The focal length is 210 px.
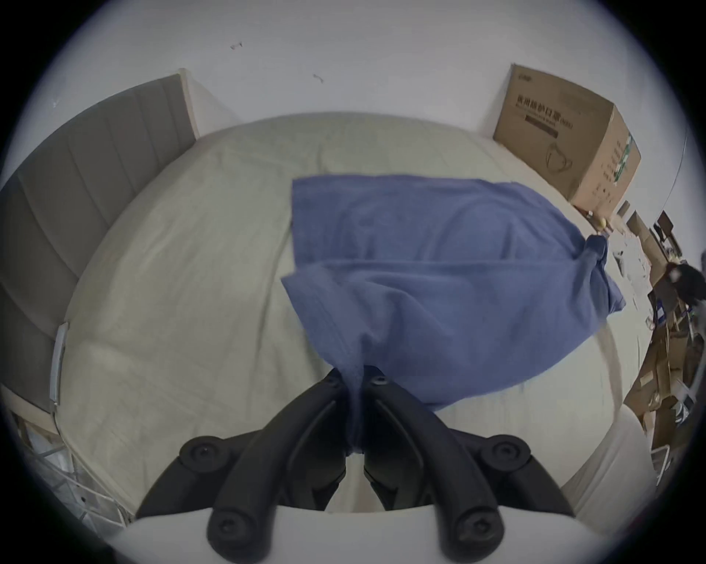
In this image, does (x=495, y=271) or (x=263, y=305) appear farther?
(x=495, y=271)

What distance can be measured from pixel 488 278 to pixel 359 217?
169mm

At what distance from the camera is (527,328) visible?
0.548 feet

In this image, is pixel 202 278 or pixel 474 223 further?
pixel 474 223

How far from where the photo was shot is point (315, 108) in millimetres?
681

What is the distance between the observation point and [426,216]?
0.265 m

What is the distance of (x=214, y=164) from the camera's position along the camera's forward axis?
0.380 meters

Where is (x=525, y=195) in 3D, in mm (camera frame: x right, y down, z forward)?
(388, -197, 338)

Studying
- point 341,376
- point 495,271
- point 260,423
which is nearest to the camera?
point 341,376

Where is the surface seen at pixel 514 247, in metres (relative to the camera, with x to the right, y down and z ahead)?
(0.234, -0.051, 0.242)

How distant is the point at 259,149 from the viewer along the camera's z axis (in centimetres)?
41.3

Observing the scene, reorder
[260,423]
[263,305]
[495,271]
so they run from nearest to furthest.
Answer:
1. [260,423]
2. [263,305]
3. [495,271]

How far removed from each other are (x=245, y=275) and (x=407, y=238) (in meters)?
0.185

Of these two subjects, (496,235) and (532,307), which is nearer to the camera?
(532,307)

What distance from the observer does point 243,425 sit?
0.402ft

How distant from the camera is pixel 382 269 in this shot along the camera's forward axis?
200 millimetres

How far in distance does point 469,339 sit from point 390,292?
8.3 cm

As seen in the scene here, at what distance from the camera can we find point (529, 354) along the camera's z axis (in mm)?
151

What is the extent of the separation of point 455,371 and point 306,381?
0.117 m

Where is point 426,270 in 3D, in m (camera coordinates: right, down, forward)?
(0.075, -0.013, 0.205)

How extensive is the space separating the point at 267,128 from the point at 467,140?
0.730 meters

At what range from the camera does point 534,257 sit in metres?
0.238

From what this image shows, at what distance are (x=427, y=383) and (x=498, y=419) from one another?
0.086 meters
